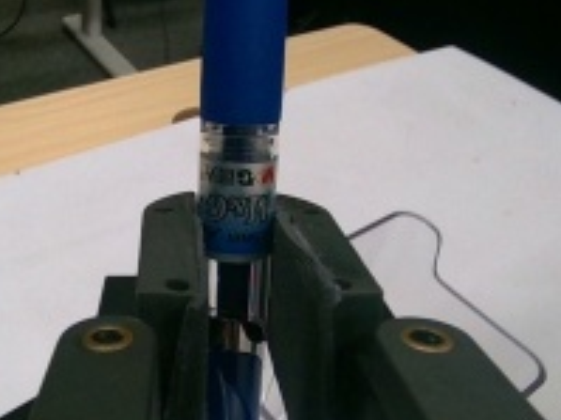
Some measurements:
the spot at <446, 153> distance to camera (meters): 0.425
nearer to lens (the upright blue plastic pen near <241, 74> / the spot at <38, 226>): upright blue plastic pen near <241, 74>
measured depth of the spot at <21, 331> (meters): 0.252
